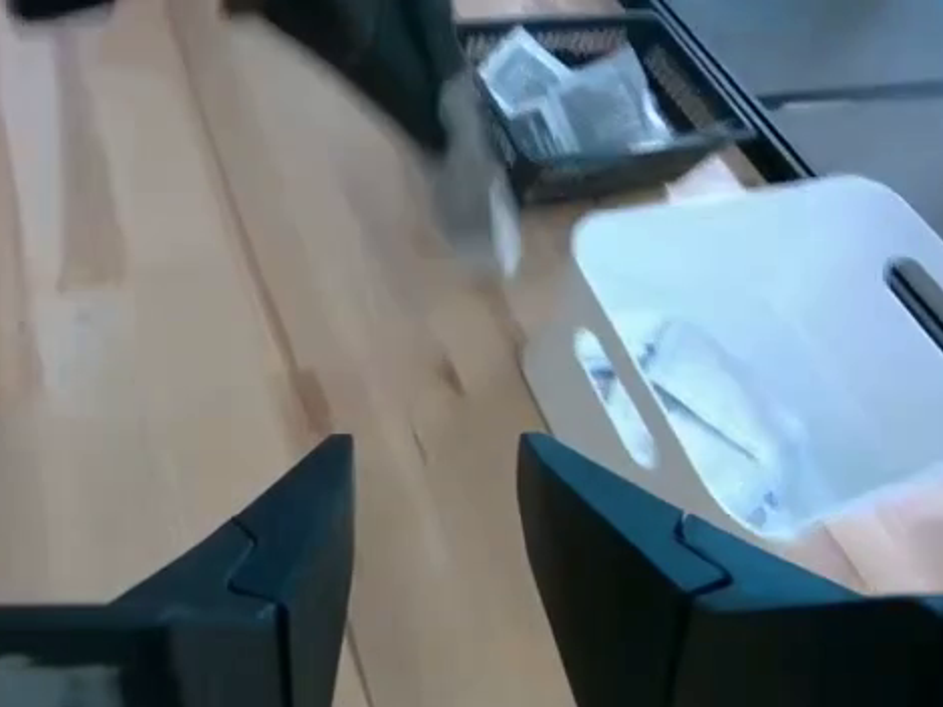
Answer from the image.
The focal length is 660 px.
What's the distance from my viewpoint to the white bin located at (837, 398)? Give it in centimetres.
34.1cm.
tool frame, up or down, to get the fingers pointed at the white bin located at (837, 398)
Down.
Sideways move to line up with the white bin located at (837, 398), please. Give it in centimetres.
Right 22.4cm.
